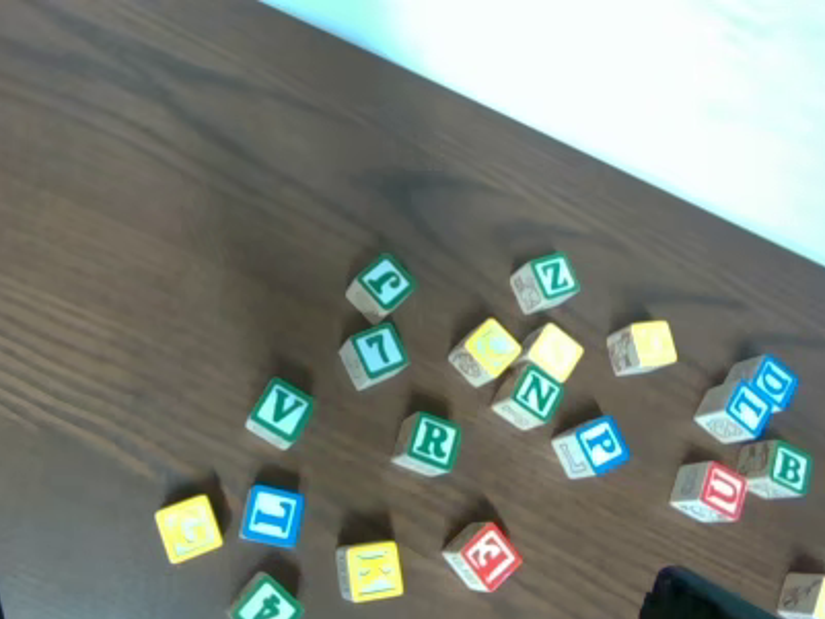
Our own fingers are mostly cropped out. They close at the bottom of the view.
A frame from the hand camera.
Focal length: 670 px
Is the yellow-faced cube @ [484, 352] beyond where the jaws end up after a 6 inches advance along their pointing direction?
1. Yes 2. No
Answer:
1. Yes
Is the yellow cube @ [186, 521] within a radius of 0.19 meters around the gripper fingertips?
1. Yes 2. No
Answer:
2. No
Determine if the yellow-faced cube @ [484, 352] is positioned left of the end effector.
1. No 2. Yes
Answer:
1. No
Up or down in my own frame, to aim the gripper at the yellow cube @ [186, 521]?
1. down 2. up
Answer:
1. down
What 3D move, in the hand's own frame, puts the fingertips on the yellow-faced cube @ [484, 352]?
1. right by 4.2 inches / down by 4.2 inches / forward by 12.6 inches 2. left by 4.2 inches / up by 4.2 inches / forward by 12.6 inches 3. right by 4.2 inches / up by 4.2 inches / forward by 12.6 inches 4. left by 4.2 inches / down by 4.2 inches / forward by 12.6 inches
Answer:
1. right by 4.2 inches / down by 4.2 inches / forward by 12.6 inches
